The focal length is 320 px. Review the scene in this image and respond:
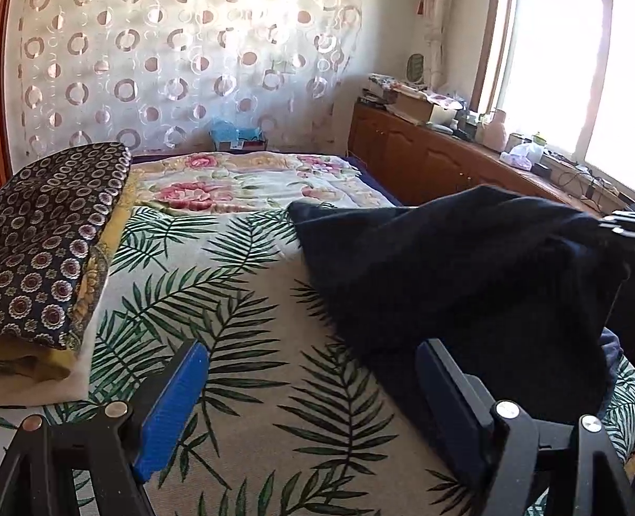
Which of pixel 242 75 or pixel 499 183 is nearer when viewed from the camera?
pixel 499 183

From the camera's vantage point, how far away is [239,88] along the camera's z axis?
1750 millimetres

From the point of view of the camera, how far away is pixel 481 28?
4.626 feet

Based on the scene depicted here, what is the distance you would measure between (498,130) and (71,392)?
1844 millimetres

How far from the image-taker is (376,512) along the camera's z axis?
144 mm

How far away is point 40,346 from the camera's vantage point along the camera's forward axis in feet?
0.442

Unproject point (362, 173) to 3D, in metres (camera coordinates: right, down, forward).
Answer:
(0.207, -0.386, 1.443)

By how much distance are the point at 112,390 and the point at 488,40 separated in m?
2.166

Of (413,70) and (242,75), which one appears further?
(413,70)

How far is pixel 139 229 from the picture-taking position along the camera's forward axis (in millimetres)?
336

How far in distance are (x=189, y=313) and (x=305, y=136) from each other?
2.026 meters

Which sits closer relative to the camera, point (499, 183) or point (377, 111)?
point (499, 183)

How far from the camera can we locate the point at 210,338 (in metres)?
0.236

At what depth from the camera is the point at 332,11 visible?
5.353 ft

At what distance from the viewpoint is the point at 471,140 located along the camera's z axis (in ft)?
5.082

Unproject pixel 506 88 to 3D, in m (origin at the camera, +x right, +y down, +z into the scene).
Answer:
(1.122, -1.008, 1.485)

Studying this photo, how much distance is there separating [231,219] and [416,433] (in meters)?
0.305

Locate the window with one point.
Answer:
[598,66]
